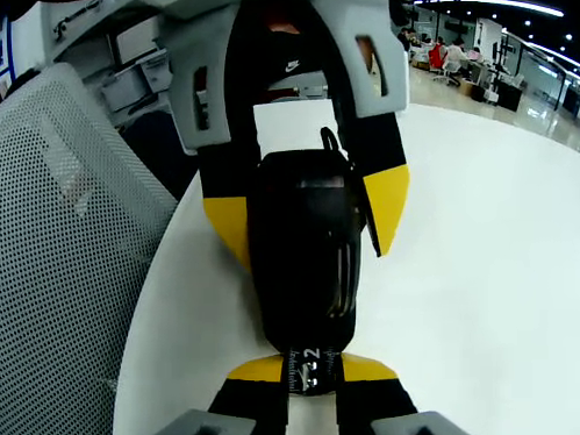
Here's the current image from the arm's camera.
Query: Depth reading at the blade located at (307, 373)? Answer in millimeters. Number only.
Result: 99
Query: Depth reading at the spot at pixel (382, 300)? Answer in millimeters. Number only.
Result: 138
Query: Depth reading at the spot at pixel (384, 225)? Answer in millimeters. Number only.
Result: 107
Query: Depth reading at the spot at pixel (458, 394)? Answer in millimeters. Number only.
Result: 86
